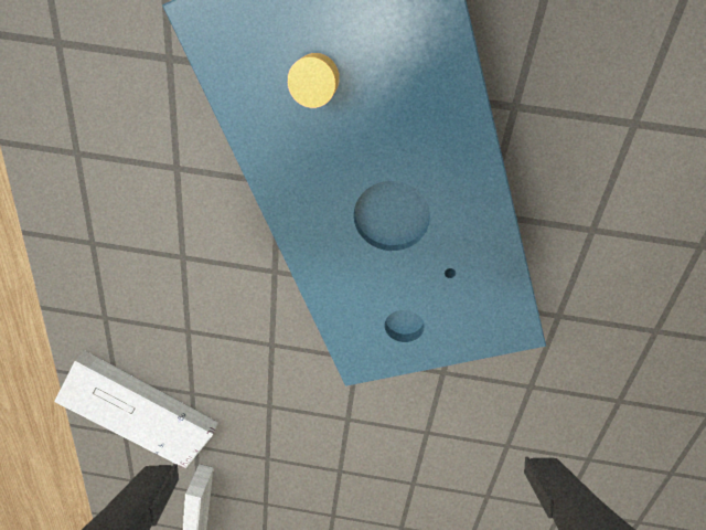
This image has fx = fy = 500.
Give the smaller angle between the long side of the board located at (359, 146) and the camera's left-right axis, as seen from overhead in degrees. 70°.
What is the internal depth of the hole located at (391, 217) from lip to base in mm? 5 millimetres.
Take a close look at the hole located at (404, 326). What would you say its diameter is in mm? 16 millimetres.
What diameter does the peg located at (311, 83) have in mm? 14 millimetres.
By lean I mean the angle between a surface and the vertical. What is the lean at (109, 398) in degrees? 90°.
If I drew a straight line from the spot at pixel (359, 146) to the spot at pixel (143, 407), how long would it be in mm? 176 millimetres.
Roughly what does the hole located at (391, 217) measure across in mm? 27 millimetres.
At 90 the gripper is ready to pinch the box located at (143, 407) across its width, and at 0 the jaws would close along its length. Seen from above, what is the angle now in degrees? 35°.
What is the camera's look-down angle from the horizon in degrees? 59°.
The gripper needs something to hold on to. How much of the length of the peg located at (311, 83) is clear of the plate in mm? 9 millimetres.
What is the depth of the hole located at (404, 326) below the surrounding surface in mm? 5 millimetres.
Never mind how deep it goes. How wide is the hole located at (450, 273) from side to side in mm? 4 millimetres.
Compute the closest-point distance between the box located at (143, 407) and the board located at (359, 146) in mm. 84 millimetres.
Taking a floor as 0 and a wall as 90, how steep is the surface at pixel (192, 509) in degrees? 2°.
